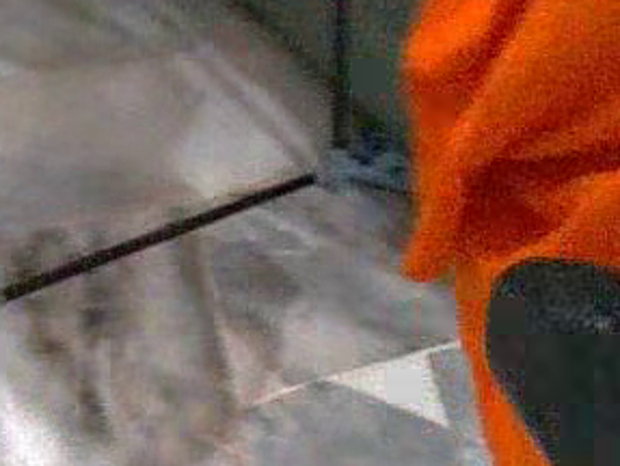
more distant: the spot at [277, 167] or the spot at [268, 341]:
spot at [277, 167]
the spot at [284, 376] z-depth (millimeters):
968
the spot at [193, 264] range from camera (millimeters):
1037
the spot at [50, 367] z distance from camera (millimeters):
892
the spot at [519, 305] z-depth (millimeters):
97
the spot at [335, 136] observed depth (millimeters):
1159
